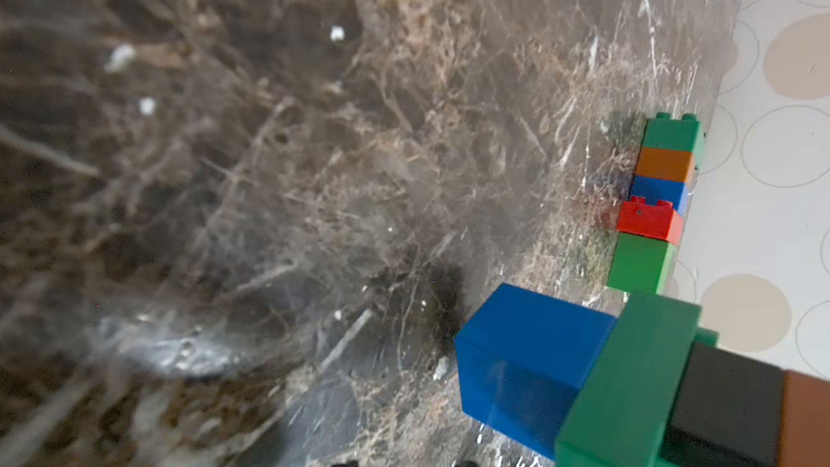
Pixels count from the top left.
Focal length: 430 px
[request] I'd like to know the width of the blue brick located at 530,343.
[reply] about 0.036 metres
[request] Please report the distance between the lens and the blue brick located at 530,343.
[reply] about 0.126 metres
